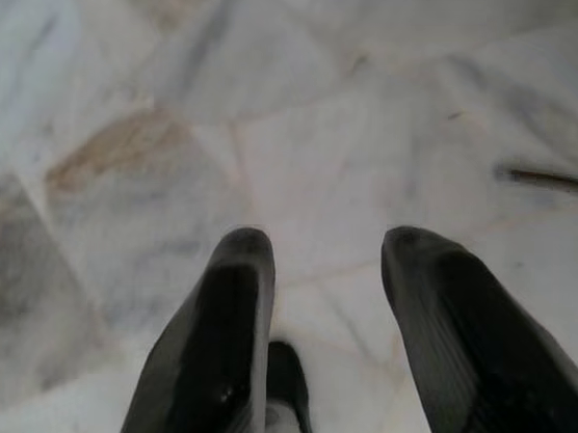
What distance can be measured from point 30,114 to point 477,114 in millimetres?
916

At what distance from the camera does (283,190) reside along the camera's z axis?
0.762 metres

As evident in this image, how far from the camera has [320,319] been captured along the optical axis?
2.281 feet

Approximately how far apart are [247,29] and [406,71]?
0.341m

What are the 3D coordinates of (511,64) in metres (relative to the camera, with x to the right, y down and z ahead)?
(0.458, -0.311, 0.861)

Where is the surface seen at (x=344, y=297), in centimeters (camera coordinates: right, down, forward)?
(9.3, 13.6, 70.0)

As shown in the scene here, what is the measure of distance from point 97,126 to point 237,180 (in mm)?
325

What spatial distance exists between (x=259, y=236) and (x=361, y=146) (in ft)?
2.325

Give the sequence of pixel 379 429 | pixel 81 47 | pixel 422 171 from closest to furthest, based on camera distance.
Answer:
pixel 379 429 < pixel 422 171 < pixel 81 47

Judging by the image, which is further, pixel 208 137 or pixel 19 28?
pixel 19 28

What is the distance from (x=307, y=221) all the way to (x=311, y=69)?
32.4 cm

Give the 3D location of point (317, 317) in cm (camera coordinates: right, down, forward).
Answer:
(4.8, 16.8, 69.7)

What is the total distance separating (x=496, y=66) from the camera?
858 mm

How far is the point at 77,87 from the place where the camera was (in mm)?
881

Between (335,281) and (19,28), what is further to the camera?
(19,28)

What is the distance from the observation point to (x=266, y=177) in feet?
2.536

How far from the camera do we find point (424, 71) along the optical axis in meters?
0.843

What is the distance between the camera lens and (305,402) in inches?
25.54

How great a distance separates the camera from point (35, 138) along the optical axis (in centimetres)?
86.1

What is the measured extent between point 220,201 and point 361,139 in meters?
0.285

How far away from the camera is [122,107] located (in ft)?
2.804

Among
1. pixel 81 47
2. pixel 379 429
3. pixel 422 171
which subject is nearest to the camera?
pixel 379 429
